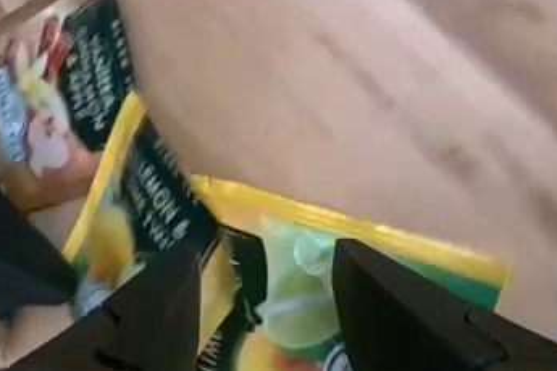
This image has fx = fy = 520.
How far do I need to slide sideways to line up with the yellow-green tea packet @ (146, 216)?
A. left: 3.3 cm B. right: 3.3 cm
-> A. left: 3.3 cm
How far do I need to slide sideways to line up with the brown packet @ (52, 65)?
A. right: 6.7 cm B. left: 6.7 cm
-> B. left: 6.7 cm
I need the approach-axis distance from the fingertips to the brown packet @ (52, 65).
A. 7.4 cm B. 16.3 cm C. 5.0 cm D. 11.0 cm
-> A. 7.4 cm
